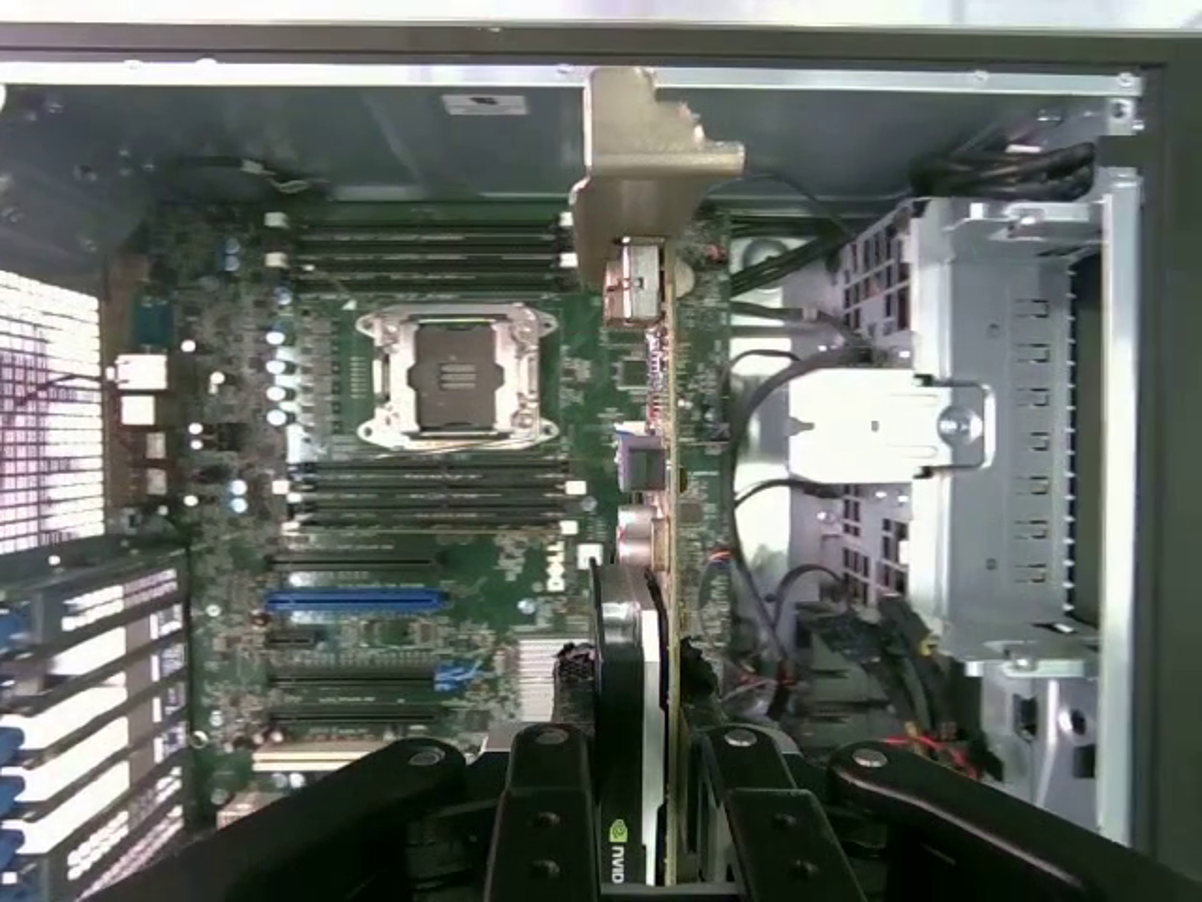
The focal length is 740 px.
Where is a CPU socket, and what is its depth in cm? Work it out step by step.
Position in the image: (457, 365)
Edge pixels: (375, 378), (538, 375)
Size in pixels = sqrt((538 - 375)^2 + (378 - 375)^2) = 163 px
Real size: about 8.4 cm
Distance = focal length * real size / size in pixels = 740 * 8.4 / 163 = 38.1 cm
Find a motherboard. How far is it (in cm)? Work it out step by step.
Position in the image: (423, 427)
Edge pixels: (170, 514), (722, 497)
Size in pixels = sqrt((722 - 170)^2 + (514 - 497)^2) = 552 px
Real size: about 29.0 cm
Distance = focal length * real size / size in pixels = 740 * 29.0 / 552 = 38.9 cm
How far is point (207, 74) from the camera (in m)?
0.236
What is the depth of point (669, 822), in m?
0.128
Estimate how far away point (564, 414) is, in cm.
39.0
